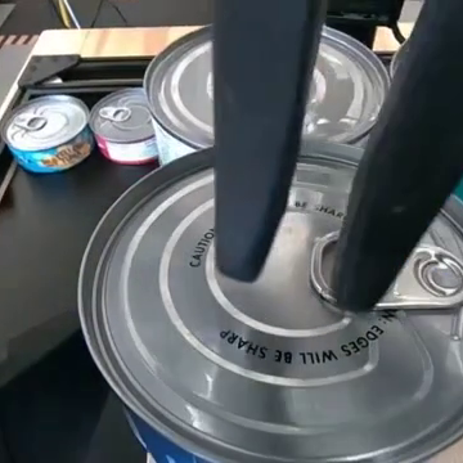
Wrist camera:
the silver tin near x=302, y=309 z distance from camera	3.2in.
